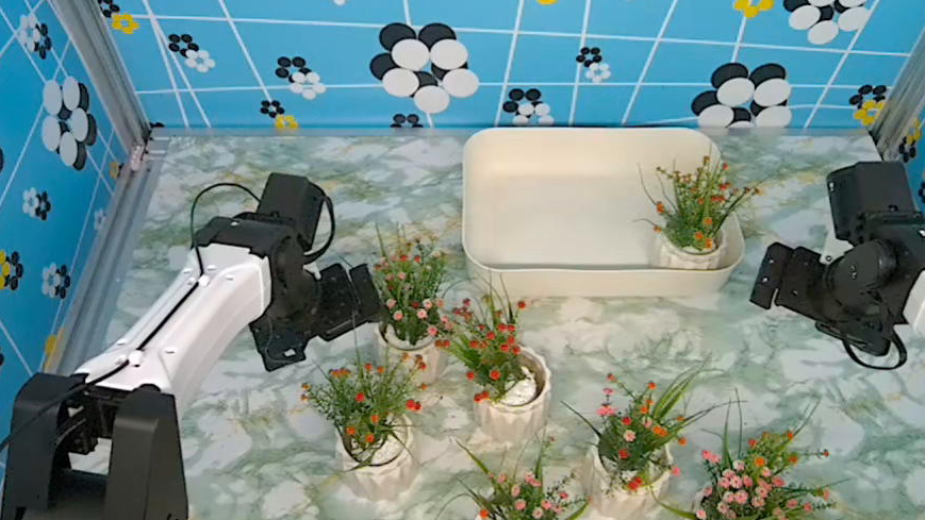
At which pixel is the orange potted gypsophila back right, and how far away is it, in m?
(696, 203), 0.997 m
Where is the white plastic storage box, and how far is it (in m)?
(554, 215), 1.118 m
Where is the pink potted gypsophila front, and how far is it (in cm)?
(521, 512), 73.6 cm
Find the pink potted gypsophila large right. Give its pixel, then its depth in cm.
(758, 507), 71.6 cm
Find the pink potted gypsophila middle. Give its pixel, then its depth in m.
(631, 463), 0.785 m
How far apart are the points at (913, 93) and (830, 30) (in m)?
0.18
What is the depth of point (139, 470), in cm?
45.6
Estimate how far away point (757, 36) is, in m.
1.12
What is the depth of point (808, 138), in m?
1.23
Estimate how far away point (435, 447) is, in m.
0.92
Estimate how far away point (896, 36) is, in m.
1.12
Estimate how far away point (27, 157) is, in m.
0.97
